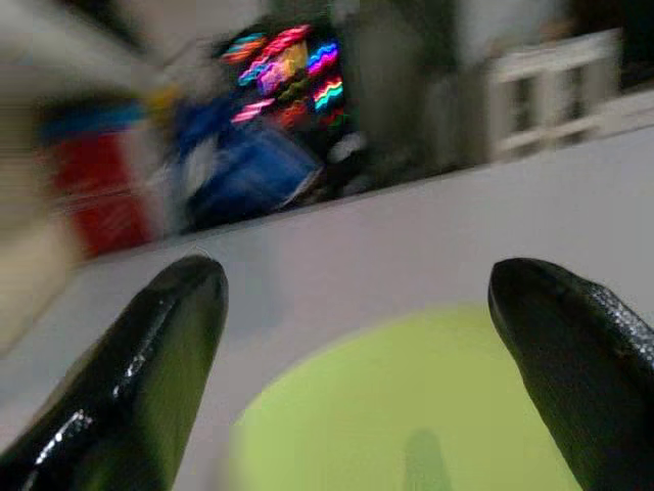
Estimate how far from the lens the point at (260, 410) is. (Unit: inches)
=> 8.5 in.
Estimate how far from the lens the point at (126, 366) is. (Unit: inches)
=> 2.3 in.
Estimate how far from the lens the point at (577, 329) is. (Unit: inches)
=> 2.8 in.
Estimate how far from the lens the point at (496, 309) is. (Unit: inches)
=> 3.9 in.
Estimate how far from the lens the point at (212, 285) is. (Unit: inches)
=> 3.5 in.
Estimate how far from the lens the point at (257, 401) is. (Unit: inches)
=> 8.8 in.
